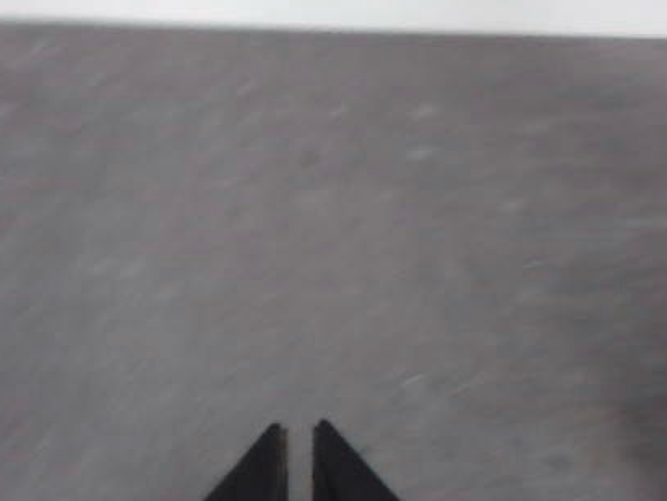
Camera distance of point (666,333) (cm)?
34.9 cm from the camera.
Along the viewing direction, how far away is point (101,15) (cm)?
It's roughly 66.6 cm from the lens.
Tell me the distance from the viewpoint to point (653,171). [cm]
It's roughly 49.5 cm from the lens.
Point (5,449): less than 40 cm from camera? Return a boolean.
true
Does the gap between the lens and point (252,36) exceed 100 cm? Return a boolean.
false
